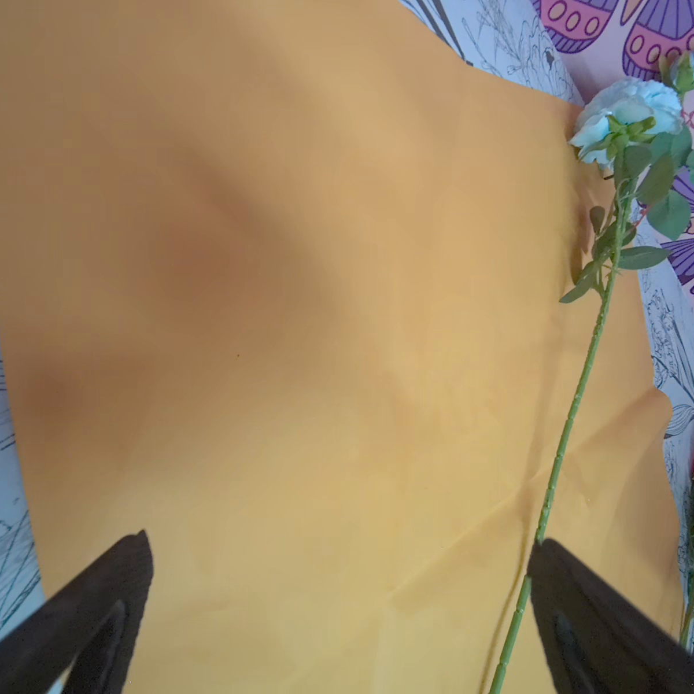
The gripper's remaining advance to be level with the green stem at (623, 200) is 28.6cm.
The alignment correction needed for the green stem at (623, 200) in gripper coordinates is 25.2cm to the right and 3.7cm up.
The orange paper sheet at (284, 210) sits 18.2cm from the camera.
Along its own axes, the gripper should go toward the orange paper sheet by 2.2cm to the left and 5.6cm up.
